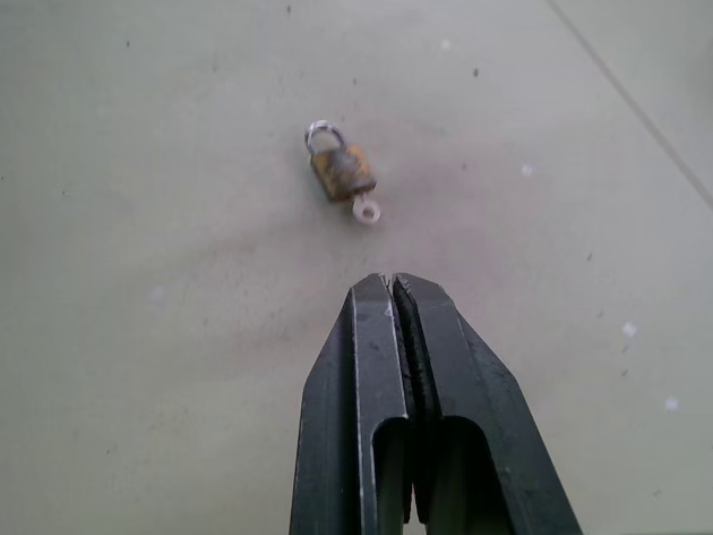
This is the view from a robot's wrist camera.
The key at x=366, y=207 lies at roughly twenty-two centimetres from the camera.
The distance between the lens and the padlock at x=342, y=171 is twenty-one centimetres.
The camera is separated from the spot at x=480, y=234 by twenty-two centimetres.
